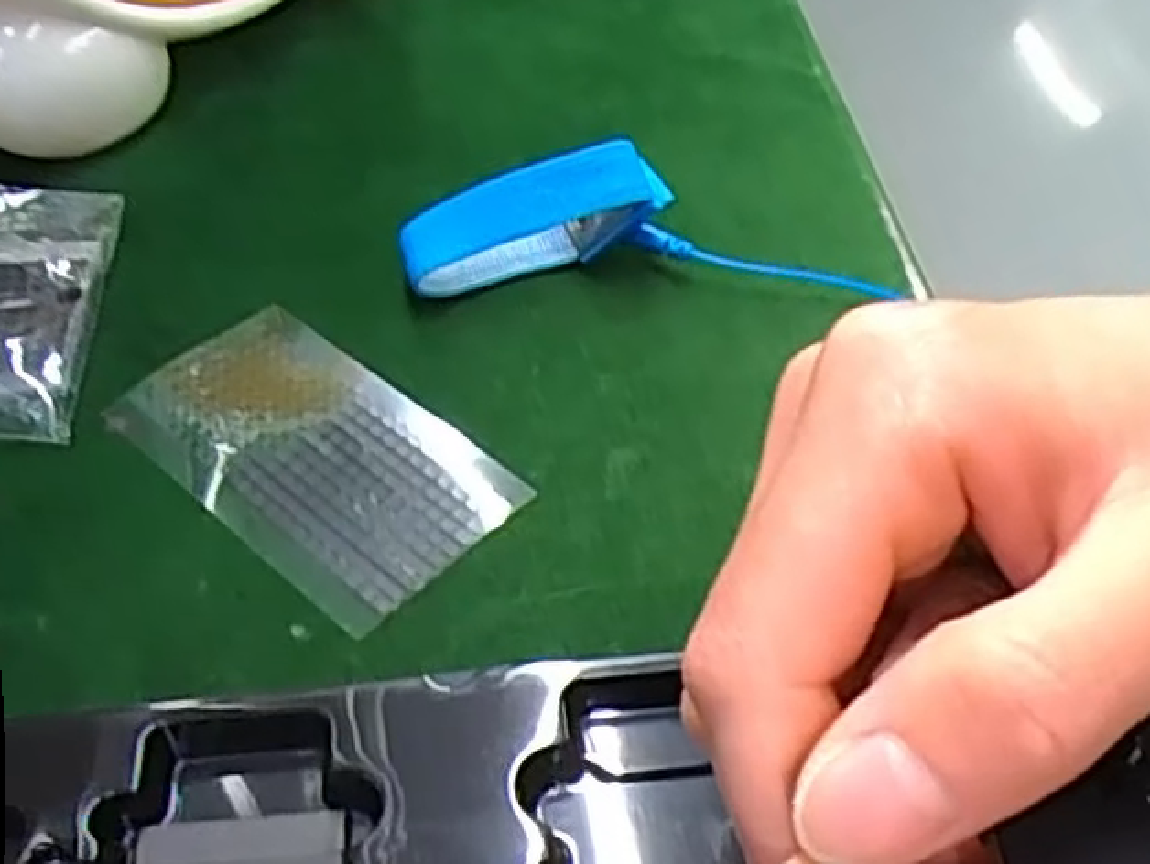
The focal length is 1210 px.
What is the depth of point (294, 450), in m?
0.316
